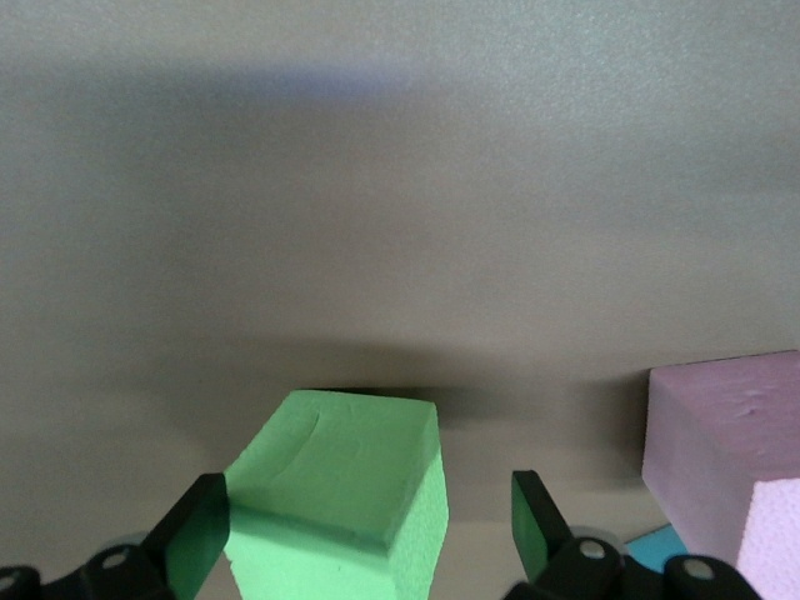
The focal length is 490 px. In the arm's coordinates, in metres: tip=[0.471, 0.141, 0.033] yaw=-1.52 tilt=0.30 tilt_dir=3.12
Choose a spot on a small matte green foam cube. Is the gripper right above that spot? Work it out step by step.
Small matte green foam cube: pixel (338, 494)
Spot straight below the gripper: (371, 478)
Gap right in the picture ≈ -0.007 m
Gap up in the picture ≈ 0.012 m (as if seen from straight overhead; perspective puts the point's pixel below the landing spot)
Picture right, in the arm's axes = (cos(yaw), sin(yaw)) = (cos(-1.52), sin(-1.52)) = (0.051, -0.999)
Picture up, in the arm's axes = (-sin(yaw), cos(yaw)) = (0.999, 0.051)
Move = gap right × picture right + gap up × picture up = -0.007 × (0.051, -0.999) + 0.012 × (0.999, 0.051) = (0.012, 0.008) m
New position = tip + move = (0.471, 0.141) + (0.012, 0.008) = (0.483, 0.149) m
Distance to move = √(0.012² + 0.008²) = 0.014 m
Lined up (within 0.02 m)? 0.014 < 0.02, so yes
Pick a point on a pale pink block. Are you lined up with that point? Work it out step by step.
Pale pink block: pixel (720, 471)
Spot straight below the gripper: (371, 478)
Gap right in the picture ≈ 0.110 m
Gap up in the picture ≈ 0.010 m
Picture right, in the arm's axes = (cos(yaw), sin(yaw)) = (cos(-1.52), sin(-1.52)) = (0.051, -0.999)
Picture up, in the arm's axes = (-sin(yaw), cos(yaw)) = (0.999, 0.051)
Move = gap right × picture right + gap up × picture up = 0.110 × (0.051, -0.999) + 0.010 × (0.999, 0.051) = (0.016, -0.109) m
New position = tip + move = (0.471, 0.141) + (0.016, -0.109) = (0.487, 0.032) m
Distance to move = √(0.016² + (-0.109)²) = 0.110 m
Lined up (within 0.02 m)? 0.110 ≥ 0.02, so no
